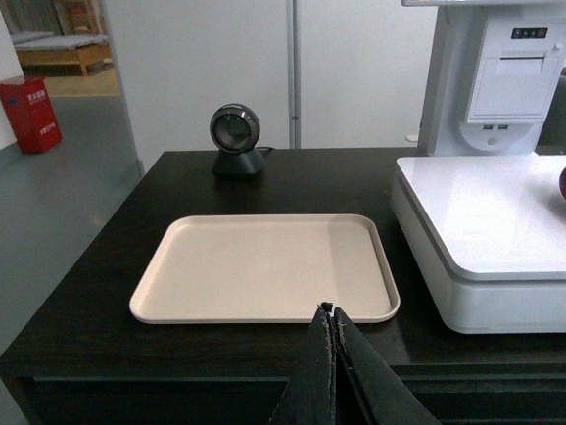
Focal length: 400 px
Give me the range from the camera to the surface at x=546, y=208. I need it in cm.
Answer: 44.5 cm
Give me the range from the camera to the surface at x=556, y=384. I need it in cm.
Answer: 37.1 cm
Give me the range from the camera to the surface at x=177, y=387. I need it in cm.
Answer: 38.9 cm
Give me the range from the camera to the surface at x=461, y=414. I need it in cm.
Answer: 38.4 cm
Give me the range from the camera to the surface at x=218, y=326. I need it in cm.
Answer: 42.6 cm
